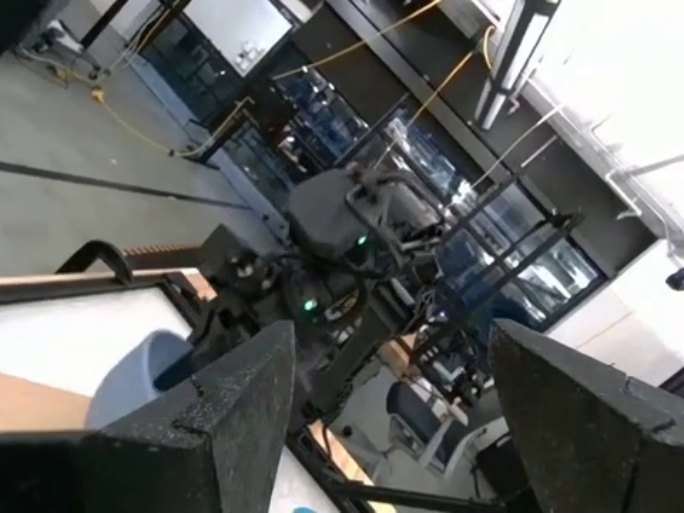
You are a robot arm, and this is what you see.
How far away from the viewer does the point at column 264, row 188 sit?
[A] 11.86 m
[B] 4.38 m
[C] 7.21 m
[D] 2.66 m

B

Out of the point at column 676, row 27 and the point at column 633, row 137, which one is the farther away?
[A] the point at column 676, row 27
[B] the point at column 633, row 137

B

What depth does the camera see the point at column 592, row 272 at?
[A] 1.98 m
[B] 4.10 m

B

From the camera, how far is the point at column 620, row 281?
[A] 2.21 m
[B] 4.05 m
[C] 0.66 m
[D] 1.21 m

B

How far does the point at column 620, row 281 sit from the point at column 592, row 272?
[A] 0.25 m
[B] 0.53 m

A

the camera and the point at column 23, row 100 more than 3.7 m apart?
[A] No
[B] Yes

A

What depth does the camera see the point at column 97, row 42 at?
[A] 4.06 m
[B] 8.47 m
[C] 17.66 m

A

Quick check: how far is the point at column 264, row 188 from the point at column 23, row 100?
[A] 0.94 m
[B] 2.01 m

B

